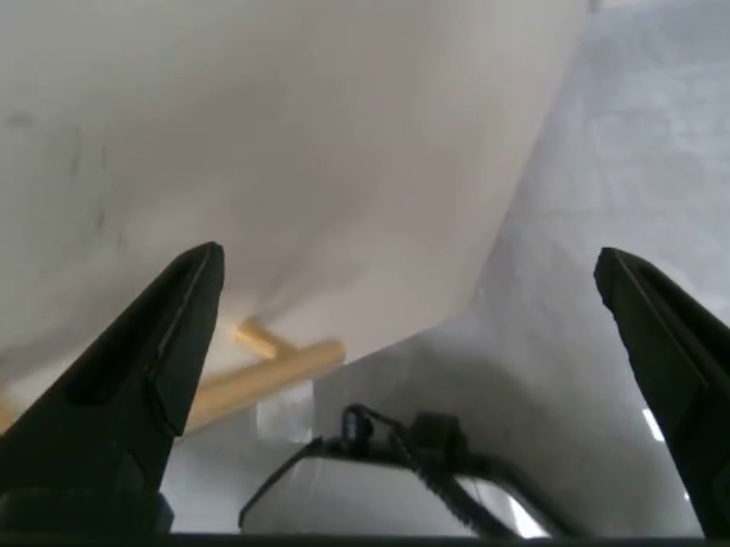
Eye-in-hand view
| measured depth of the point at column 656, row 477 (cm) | 65.0 |
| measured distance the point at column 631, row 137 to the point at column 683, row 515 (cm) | 50.8 |
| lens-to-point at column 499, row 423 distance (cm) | 73.0 |
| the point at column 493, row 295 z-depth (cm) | 73.9 |
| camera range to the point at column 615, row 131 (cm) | 68.0 |
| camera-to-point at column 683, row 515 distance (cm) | 63.1 |
